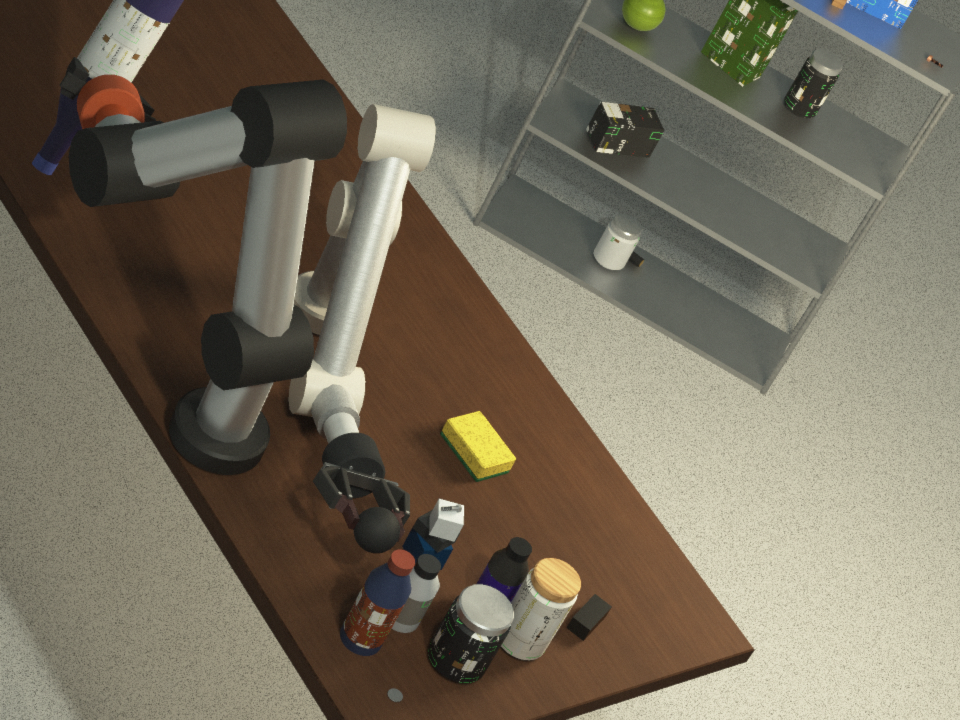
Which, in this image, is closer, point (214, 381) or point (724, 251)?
point (214, 381)

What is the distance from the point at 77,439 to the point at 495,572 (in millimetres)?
1154

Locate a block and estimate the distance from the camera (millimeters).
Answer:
(446, 521), 3259 millimeters

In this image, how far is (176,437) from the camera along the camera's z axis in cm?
335.1

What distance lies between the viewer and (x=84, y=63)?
347.4cm

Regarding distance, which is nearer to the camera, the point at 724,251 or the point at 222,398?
the point at 222,398

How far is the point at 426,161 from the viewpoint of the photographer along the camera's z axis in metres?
3.429

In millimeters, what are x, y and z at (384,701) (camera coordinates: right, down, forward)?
(-114, 408, 3195)

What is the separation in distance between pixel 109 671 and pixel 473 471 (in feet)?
2.461

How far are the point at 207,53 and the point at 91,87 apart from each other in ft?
1.926

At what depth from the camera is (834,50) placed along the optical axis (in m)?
5.899

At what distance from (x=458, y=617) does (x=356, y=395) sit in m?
0.378

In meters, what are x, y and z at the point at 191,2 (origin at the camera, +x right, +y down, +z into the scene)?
(-0.434, -0.538, 4.023)

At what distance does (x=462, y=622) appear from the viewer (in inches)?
126.11

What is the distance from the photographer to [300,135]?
311.9 cm

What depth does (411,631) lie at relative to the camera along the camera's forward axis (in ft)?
10.793

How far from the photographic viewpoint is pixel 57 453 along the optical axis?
165.50 inches
